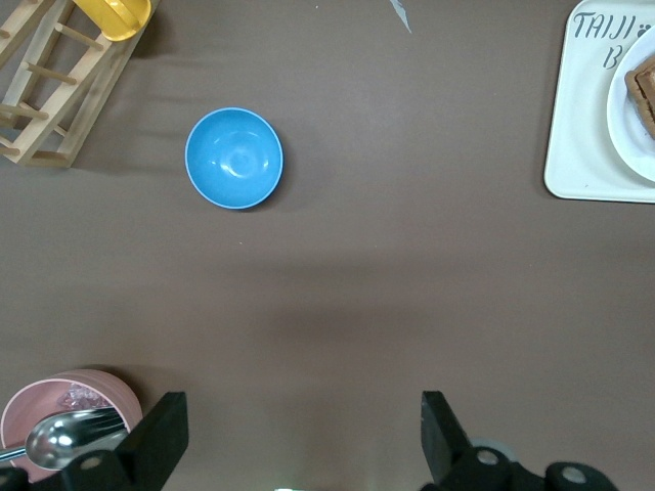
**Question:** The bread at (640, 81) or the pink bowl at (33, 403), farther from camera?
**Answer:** pink bowl

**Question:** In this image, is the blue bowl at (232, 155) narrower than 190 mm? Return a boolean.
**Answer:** True

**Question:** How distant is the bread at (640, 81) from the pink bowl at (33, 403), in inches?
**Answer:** 39.0

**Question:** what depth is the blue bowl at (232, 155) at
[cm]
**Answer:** 57.0

